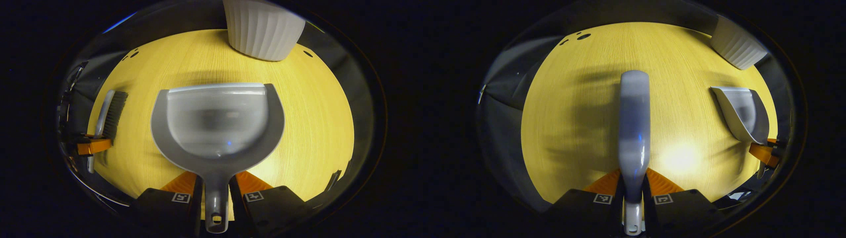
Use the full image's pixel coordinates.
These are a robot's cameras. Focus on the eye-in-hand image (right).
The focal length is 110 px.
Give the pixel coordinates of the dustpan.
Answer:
(742, 112)

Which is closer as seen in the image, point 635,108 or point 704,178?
point 635,108

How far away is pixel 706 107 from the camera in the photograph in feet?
0.56

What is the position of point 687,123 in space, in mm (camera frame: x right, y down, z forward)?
(93, 5, 167)

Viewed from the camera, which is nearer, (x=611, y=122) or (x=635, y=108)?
(x=635, y=108)

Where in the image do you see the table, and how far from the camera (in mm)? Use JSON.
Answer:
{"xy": [571, 98], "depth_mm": 171}

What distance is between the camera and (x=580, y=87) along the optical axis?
6.88 inches

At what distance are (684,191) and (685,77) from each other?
0.21 meters

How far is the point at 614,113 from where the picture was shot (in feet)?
0.55

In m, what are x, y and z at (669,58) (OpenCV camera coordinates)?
(0.077, -0.155, 0.186)

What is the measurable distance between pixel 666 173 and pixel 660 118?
0.11 m

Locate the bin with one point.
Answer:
(738, 46)

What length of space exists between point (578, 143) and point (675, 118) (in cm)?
17.4

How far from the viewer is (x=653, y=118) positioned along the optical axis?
16.9 cm

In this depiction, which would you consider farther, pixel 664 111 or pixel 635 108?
pixel 664 111

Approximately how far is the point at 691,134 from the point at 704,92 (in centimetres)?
10.4

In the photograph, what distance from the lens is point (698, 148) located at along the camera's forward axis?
0.524ft

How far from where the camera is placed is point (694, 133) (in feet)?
0.54

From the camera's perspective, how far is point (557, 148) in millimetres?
162

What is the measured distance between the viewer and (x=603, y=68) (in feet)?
0.59
